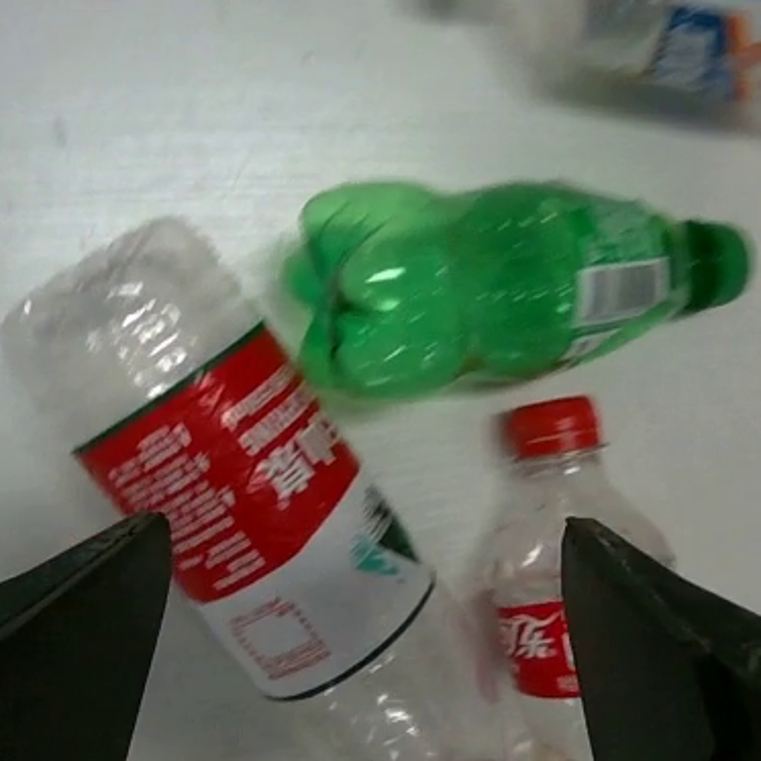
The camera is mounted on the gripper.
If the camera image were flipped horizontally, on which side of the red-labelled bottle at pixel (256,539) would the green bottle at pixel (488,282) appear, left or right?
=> Left
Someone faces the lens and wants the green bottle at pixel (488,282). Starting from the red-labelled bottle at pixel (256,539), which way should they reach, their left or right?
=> Left
